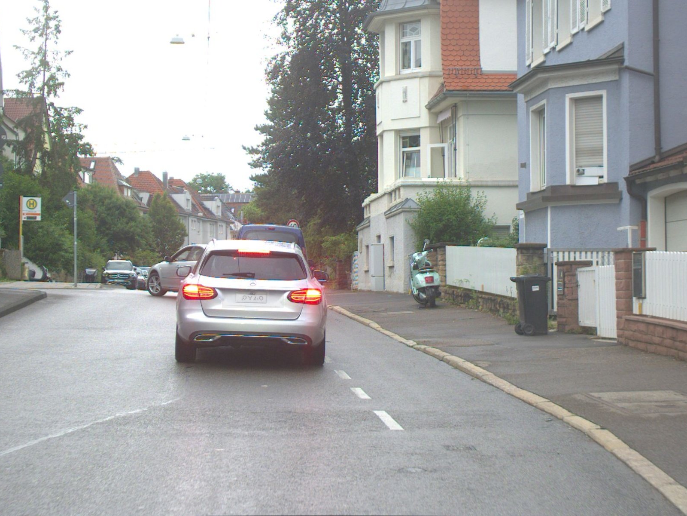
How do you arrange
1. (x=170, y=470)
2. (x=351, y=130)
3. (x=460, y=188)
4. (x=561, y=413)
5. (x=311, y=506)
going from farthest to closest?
(x=351, y=130) > (x=460, y=188) > (x=561, y=413) > (x=170, y=470) > (x=311, y=506)

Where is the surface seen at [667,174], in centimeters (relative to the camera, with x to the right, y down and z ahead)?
(547, -140, 2494)

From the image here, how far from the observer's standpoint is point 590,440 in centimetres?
1140

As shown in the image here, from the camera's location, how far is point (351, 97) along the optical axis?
52.0 meters

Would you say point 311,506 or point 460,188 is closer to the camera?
point 311,506

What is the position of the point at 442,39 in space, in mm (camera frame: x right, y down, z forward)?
(2931, -6408, 43544)

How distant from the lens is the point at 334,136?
53029 mm

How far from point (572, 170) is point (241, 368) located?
12359mm

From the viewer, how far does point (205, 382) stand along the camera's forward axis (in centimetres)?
1530

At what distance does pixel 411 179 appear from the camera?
1606 inches

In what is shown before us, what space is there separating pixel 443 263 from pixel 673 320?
14.0m

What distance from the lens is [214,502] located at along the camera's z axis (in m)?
8.50

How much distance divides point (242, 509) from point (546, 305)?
1454 centimetres

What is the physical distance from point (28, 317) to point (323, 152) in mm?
27628

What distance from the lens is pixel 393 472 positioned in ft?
32.1

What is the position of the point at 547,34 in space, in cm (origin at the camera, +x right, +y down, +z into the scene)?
(460, -500, 3328)

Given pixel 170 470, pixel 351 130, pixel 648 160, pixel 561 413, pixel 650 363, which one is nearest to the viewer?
pixel 170 470

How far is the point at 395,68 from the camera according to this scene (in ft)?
150

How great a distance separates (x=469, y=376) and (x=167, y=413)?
489 cm

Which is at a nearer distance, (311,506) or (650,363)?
(311,506)

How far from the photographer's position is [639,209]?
2609cm

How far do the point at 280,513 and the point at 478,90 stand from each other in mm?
32609

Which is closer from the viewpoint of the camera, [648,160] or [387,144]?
[648,160]
